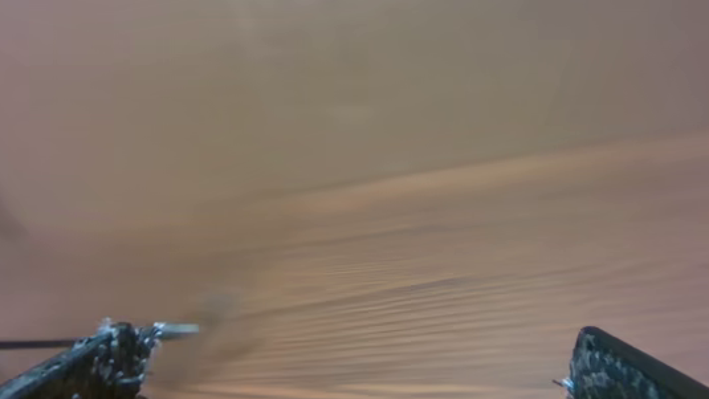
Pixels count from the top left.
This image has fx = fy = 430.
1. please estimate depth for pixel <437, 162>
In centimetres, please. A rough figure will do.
62
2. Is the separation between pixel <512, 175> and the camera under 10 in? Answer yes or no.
no
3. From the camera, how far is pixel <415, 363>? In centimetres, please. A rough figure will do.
33
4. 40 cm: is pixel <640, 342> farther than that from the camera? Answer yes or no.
no
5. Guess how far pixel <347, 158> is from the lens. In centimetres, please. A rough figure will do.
66
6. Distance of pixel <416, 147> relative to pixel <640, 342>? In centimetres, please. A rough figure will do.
39
